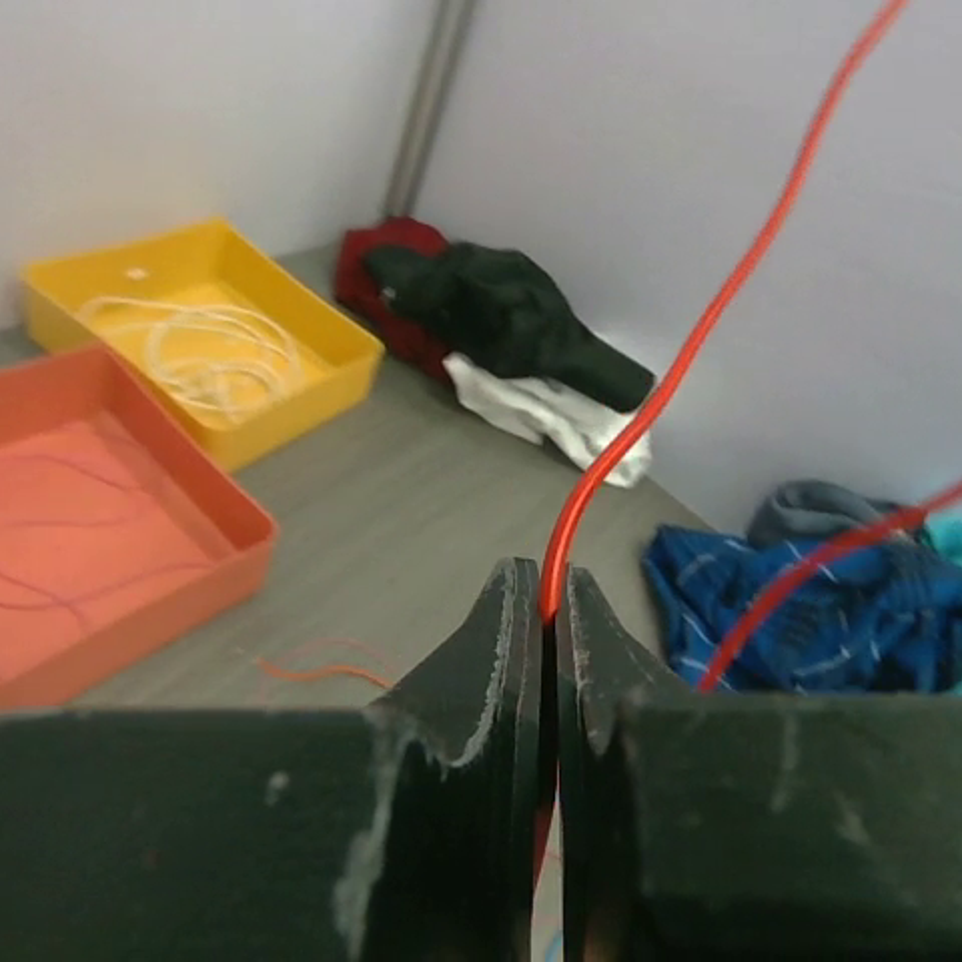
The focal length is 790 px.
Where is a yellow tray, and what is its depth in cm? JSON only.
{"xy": [197, 265], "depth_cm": 69.2}
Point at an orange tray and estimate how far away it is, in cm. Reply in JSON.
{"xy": [87, 536], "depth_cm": 50.8}
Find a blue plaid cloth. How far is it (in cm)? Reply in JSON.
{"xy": [888, 620], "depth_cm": 59.0}
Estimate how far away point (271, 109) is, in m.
0.66
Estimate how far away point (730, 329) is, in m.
0.73
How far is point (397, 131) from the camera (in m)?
0.81
